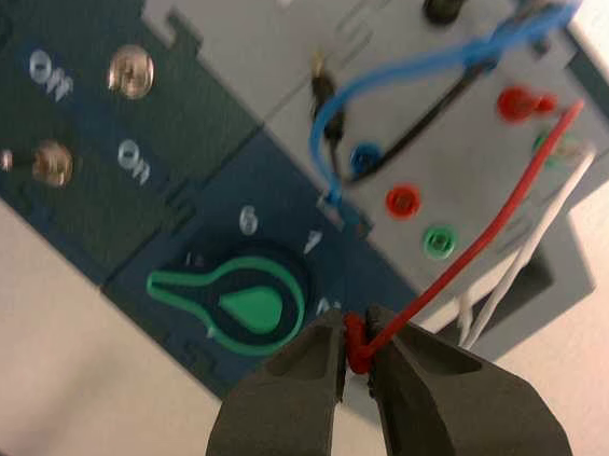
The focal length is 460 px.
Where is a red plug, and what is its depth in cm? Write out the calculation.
Location: (518, 104)
Opposite edges: (497, 104), (556, 104)
Span in pixels = 556 - 497 = 59 px
True span ≈ 2.2 cm
Distance from the camera = focal length · true span / span in pixels = 460 · 2.2 / 59 = 17.2 cm
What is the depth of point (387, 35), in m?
0.172
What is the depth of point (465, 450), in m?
0.070
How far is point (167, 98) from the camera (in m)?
0.184
